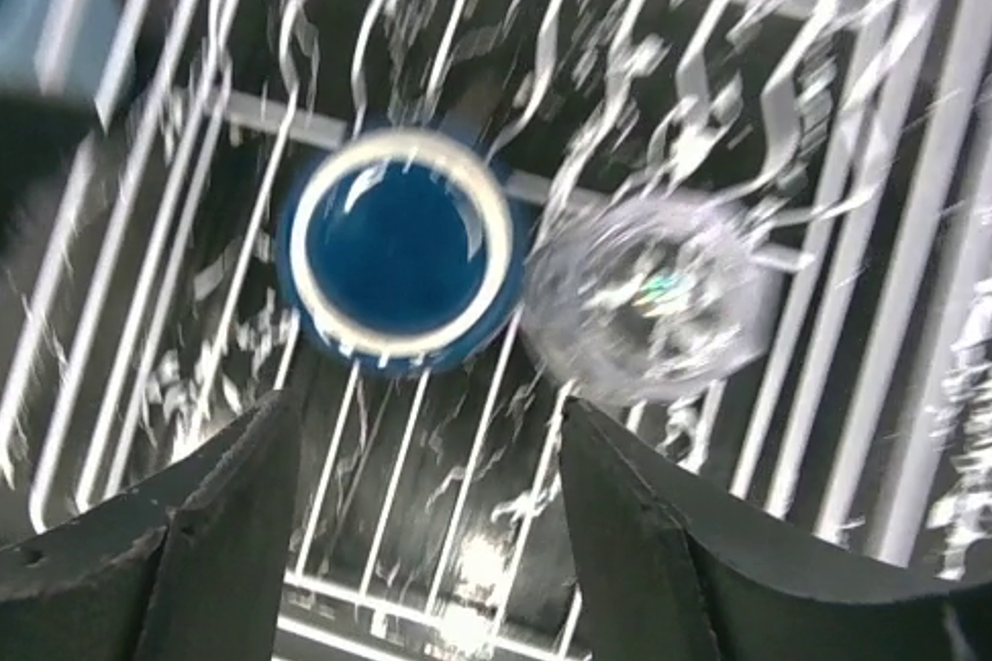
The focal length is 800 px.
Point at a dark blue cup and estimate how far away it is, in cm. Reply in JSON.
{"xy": [401, 235], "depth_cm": 26.2}
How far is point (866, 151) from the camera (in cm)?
35.6
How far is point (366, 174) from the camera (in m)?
0.263
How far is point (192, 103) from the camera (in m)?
0.383
